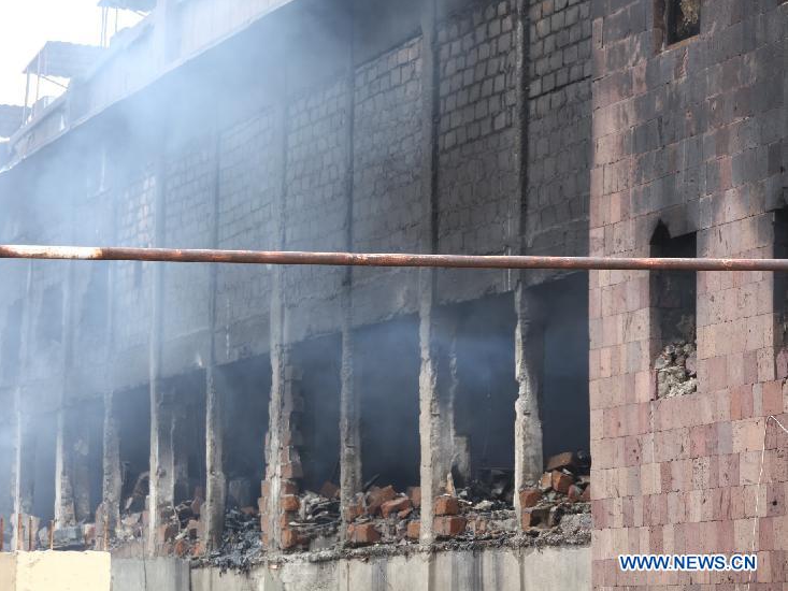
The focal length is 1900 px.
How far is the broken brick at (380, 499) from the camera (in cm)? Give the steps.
Opposite edges: (365, 497), (395, 497)
True span: about 30.8 cm
Span in the image = 395 - 365 = 30 px
Depth = focal length * true span / span in the image = 1900 * 30.8 / 30 = 1950.7 cm
